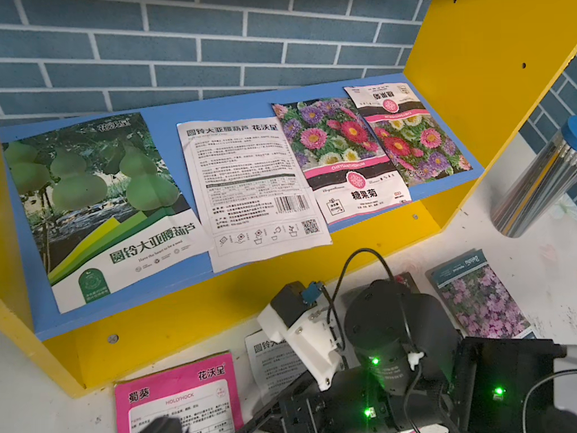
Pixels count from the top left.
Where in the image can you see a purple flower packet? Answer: (482,300)
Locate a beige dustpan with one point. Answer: no beige dustpan in this image
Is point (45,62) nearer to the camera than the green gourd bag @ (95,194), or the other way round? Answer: the green gourd bag @ (95,194)
